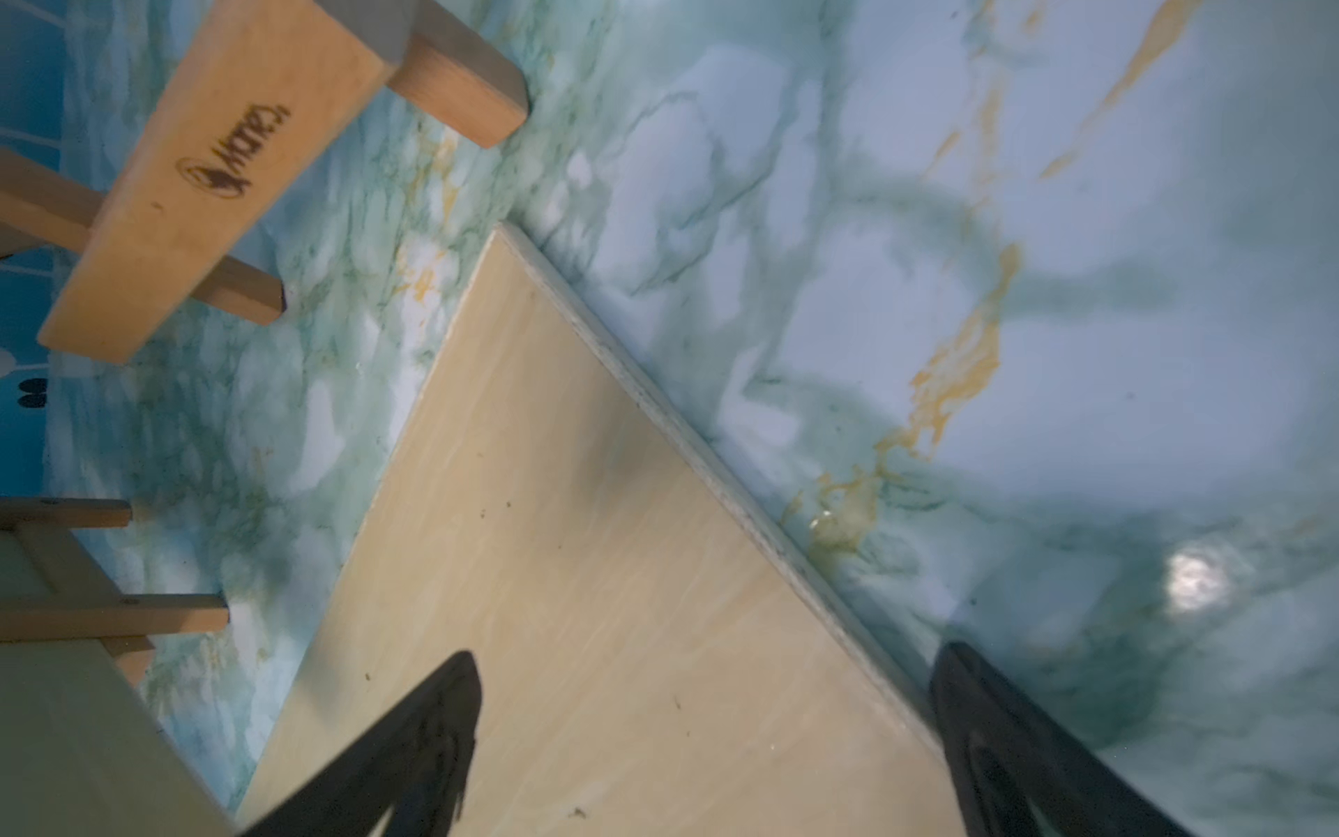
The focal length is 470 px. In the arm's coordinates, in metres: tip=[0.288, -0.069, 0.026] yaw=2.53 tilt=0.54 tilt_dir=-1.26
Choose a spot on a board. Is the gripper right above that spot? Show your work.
Board: at (616, 616)
Going straight down, the gripper lands at: (734, 621)
Offset right in the image ≈ -0.035 m
Offset up in the image ≈ -0.007 m
Image right, in the arm's axes = (cos(yaw), sin(yaw)) = (cos(2.53), sin(2.53)) = (-0.819, 0.574)
Image up, in the arm's axes = (-sin(yaw), cos(yaw)) = (-0.574, -0.819)
Move = offset right × image right + offset up × image up = -0.035 × (-0.819, 0.574) + (-0.007) × (-0.574, -0.819) = (0.033, -0.014) m
Target = tip + move = (0.288, -0.069) + (0.033, -0.014) = (0.321, -0.083) m
Distance to move = √(0.033² + (-0.014)²) = 0.036 m
Lined up (within 0.02 m)? 0.036 ≥ 0.02, so no
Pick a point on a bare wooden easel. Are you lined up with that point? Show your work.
Bare wooden easel: at (181, 188)
Going straight down, the gripper lands at: (734, 621)
Offset right in the image ≈ -0.118 m
Offset up in the image ≈ 0.093 m
Image right, in the arm's axes = (cos(yaw), sin(yaw)) = (cos(2.53), sin(2.53)) = (-0.819, 0.574)
Image up, in the arm's axes = (-sin(yaw), cos(yaw)) = (-0.574, -0.819)
Move = offset right × image right + offset up × image up = -0.118 × (-0.819, 0.574) + 0.093 × (-0.574, -0.819) = (0.043, -0.144) m
Target = tip + move = (0.288, -0.069) + (0.043, -0.144) = (0.331, -0.213) m
Distance to move = √(0.043² + (-0.144)²) = 0.150 m
Lined up (within 0.02 m)? 0.150 ≥ 0.02, so no
